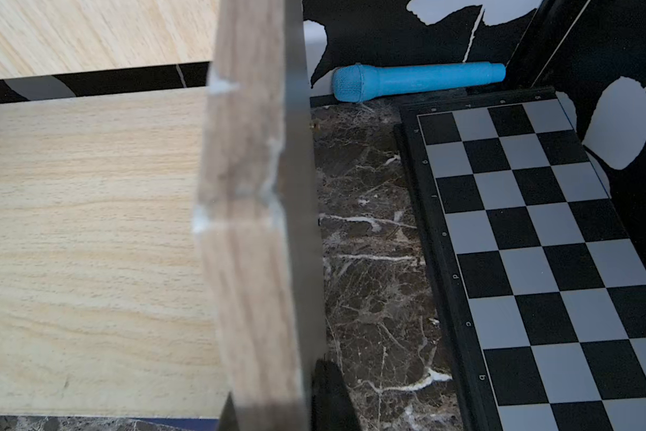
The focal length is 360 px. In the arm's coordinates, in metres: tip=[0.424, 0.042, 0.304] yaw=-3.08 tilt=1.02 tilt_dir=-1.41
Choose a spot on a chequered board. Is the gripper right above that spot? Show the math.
Chequered board: pixel (593, 401)
Where the gripper would land: (284, 376)
Error right in the image ≈ 0.208 m
Error up in the image ≈ -0.001 m
Image right, in the arm's axes = (cos(yaw), sin(yaw)) = (cos(-3.08), sin(-3.08)) = (-0.998, -0.062)
Image up, in the arm's axes = (-sin(yaw), cos(yaw)) = (0.062, -0.998)
Move = error right · image right + error up · image up = 0.208 · (-0.998, -0.062) + (-0.001) · (0.062, -0.998) = (-0.208, -0.012) m
New position = tip + move = (0.424, 0.042) + (-0.208, -0.012) = (0.216, 0.030) m
Distance to move = √((-0.208)² + (-0.012)²) = 0.208 m
Lined up (within 0.02 m)? 0.208 ≥ 0.02, so no
